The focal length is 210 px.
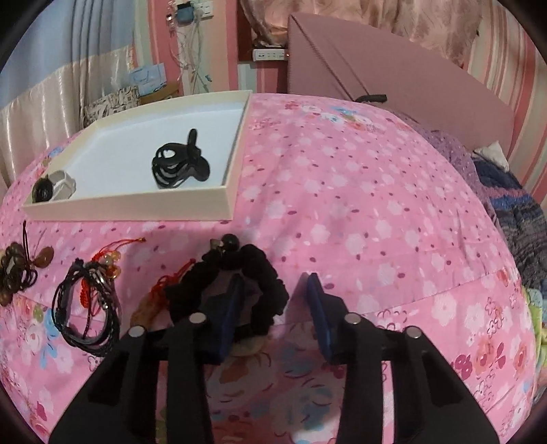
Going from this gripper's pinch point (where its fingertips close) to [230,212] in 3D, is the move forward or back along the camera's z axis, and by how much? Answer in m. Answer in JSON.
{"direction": "forward", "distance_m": 0.020}

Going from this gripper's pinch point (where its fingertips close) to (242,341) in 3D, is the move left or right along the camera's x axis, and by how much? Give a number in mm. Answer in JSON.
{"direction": "left", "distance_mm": 18}

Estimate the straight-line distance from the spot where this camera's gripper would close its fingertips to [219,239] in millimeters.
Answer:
49

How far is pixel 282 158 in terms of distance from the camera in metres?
0.20

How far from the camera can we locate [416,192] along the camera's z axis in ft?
0.59

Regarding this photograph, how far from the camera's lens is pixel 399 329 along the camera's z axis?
101mm

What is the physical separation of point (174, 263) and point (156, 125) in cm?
26.7

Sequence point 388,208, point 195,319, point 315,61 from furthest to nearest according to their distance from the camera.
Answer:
point 315,61 > point 388,208 > point 195,319

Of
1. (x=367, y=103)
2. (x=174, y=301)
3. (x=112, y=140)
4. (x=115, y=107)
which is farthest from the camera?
(x=367, y=103)

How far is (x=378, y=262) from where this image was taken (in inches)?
5.19

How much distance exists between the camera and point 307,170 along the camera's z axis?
0.19 m

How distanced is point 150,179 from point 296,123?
7.36 inches

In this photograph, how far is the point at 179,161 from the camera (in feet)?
0.52

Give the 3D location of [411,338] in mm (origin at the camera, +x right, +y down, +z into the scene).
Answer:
(54, 45, 61)

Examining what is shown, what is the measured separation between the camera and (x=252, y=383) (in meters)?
0.09

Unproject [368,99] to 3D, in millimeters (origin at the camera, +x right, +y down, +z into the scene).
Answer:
(424, -564, 768)

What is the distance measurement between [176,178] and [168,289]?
100mm

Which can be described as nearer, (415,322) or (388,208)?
(415,322)

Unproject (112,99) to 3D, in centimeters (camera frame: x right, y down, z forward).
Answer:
(-57.3, -44.2, 48.4)

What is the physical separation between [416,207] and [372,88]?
0.90m

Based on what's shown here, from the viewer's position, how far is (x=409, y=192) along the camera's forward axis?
0.591 ft

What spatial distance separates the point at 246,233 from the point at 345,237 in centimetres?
7.0

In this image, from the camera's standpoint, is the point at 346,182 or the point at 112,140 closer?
the point at 346,182

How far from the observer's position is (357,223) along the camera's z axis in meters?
0.15

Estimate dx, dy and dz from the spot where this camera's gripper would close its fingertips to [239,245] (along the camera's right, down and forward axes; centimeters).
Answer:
(-2.3, -2.3, 0.4)

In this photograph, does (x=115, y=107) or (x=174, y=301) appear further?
(x=115, y=107)

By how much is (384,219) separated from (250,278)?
0.12 meters
